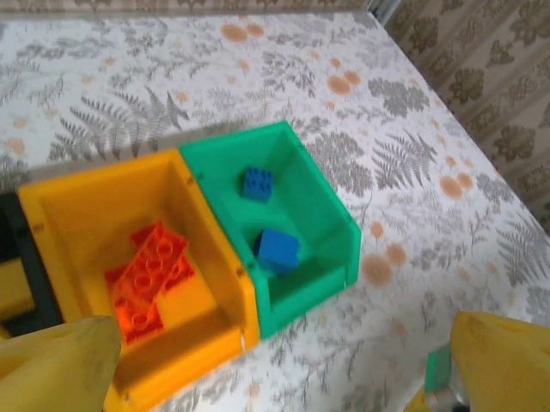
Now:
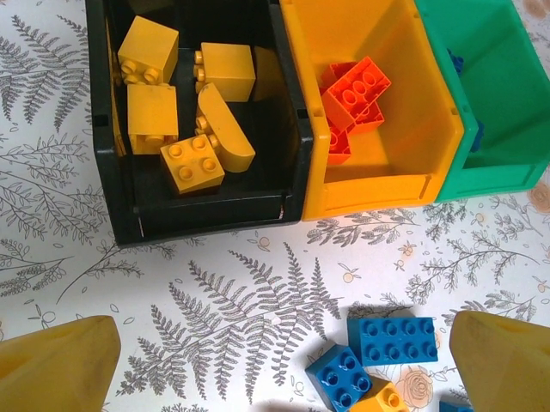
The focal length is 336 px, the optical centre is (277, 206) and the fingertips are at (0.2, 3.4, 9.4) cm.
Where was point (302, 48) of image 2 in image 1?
[58, 271]
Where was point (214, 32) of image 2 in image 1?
out of view
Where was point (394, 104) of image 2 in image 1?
[202, 254]
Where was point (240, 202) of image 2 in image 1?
out of view
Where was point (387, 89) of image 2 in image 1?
[188, 246]
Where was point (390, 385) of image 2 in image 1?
out of view
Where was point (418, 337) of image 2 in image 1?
out of view
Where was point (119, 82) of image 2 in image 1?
out of view
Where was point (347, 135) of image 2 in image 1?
[158, 305]
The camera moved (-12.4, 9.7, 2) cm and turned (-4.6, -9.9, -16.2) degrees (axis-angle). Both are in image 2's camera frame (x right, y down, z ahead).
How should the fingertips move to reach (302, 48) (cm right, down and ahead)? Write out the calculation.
Same point in image 1: (58, 271)
Lens distortion: small
Corrected for the turn = (58, 271) rotated by (4.6, 9.9, 16.2) degrees = (129, 189)
Disparity in x = 129 − 302 = -173 px
Pixels from centre = 129 − 277 = -148 px
Depth = (focal length × move right − pixels from centre × move ahead) / disparity = (336 × (-12.4) − (-148) × 2) / (-173) = (-4166.4 − (-296)) / (-173) = -3870.4 / (-173) = 22.4 cm
Right of the camera = (x − centre x) × depth / focal length = (302 − 277) × 22.4 / 336 = 1.7 cm
Down from the camera = (y − centre y) × depth / focal length = (48 − 206) × 22.4 / 336 = -10.5 cm
Offset = (right, down, depth) − fingertips = (1.7, -10.5, 22.4) − (0.2, 3.4, 9.4) = (1.5, -13.9, 13.0) cm
If I closed now, would that point be between the fingertips? no
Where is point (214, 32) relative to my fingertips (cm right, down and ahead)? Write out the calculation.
Same point in image 1: out of view, so can't triangulate
Depth ≈ 27.0 cm
Right of the camera ≈ -5.2 cm
Down from the camera ≈ -14.2 cm
Offset = (right, down, depth) − fingertips = (-5.2, -14.2, 27.0) − (0.2, 3.4, 9.4) = (-5.4, -17.6, 17.6) cm
If I closed now, would that point be between the fingertips? no
